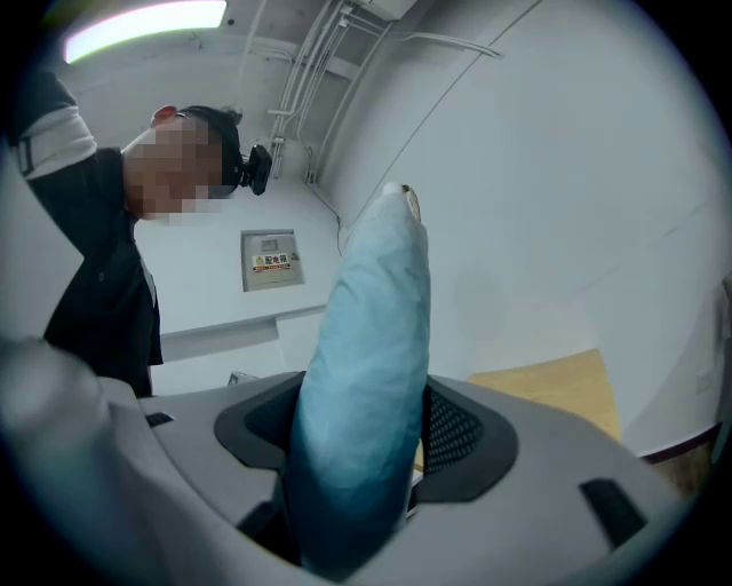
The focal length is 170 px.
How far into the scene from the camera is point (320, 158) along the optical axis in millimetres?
1597

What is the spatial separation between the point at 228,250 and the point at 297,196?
36.72 inches

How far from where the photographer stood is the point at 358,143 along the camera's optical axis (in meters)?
1.265

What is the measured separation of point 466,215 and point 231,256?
1.572m

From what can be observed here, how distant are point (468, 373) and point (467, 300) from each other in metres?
0.408

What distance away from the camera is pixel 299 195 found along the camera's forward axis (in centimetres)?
165.3

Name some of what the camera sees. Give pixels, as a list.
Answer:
- umbrella [366, 379]

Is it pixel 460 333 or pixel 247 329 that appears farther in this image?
pixel 247 329

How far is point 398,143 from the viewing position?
0.952 m

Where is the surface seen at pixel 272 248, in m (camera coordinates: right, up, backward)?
(-0.792, 0.362, -1.338)

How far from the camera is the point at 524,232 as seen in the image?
1.774 ft

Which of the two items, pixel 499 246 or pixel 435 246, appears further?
pixel 435 246

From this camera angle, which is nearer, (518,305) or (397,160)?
(518,305)

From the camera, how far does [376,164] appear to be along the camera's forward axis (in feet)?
3.770

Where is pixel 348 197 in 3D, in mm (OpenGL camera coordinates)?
(-174, 896, -1522)

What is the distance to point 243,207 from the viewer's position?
130.4 cm

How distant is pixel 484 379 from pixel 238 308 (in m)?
1.504

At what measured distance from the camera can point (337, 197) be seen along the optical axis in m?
1.679
